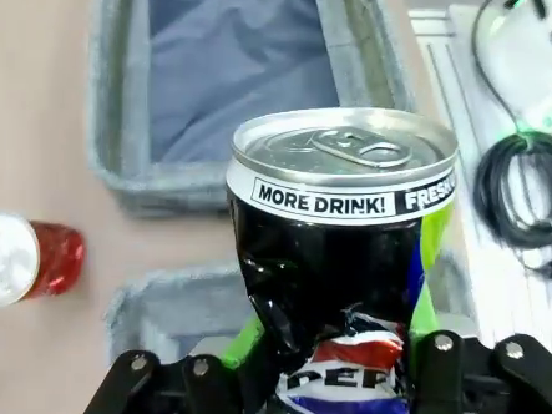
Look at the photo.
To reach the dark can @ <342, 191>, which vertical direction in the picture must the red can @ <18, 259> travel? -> Up.
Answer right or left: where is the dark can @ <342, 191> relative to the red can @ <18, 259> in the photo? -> Right.
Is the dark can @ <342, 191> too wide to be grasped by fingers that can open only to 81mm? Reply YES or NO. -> NO.
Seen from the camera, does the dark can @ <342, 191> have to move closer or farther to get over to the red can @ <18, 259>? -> Farther.
